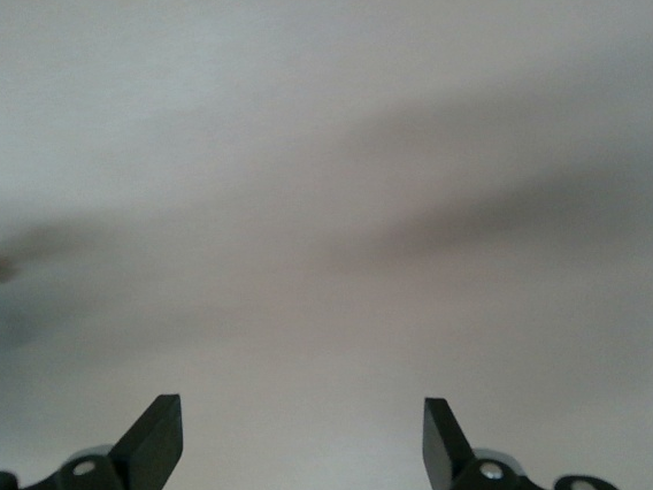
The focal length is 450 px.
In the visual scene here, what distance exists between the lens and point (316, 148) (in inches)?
13.73

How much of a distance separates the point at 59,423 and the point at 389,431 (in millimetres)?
353

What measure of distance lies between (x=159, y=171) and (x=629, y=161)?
369mm

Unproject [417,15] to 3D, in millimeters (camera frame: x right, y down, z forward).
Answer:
(64, -160, 308)

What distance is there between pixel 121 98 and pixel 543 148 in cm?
32.8

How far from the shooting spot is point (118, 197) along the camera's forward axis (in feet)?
1.24

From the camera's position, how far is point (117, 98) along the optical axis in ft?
1.15

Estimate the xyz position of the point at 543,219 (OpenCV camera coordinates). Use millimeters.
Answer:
(173, -21, 351)

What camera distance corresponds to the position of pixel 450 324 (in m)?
0.39

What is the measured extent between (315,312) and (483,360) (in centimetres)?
16.0

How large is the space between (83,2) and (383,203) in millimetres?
268

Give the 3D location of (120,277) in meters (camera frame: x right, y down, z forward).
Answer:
(-0.188, 0.030, 0.408)

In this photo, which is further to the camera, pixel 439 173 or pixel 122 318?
pixel 122 318

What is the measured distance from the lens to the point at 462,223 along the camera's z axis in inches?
14.13

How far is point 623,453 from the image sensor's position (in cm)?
42.6

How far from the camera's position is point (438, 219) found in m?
0.36

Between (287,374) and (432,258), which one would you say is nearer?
(432,258)

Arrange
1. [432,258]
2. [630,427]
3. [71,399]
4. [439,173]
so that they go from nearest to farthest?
[439,173] → [432,258] → [630,427] → [71,399]

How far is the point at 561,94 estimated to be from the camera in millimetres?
318

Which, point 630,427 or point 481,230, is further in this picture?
point 630,427

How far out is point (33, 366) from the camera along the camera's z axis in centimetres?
45.5

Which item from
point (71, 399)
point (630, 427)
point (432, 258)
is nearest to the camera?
point (432, 258)

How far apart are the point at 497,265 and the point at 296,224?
17.2 cm
